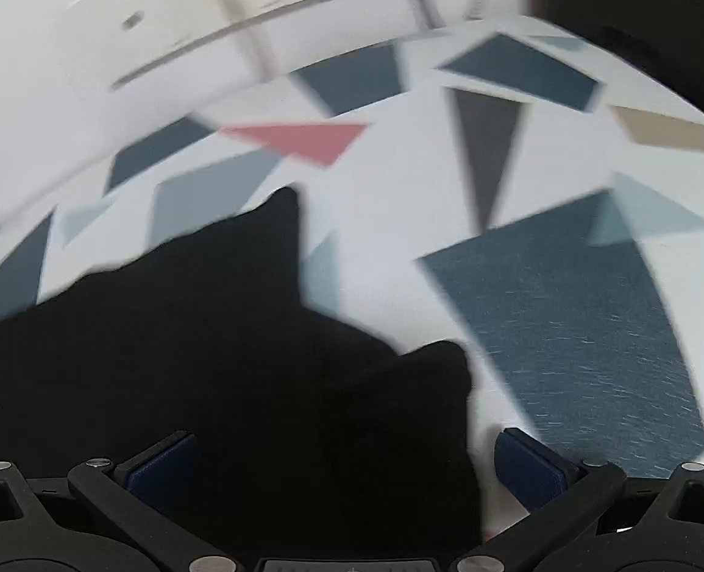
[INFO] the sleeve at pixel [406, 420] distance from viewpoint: 14.2cm
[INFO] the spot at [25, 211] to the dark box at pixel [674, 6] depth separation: 13.5cm
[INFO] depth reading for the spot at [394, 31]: 41.0cm
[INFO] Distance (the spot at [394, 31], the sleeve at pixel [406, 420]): 40.6cm
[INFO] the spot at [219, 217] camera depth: 27.1cm
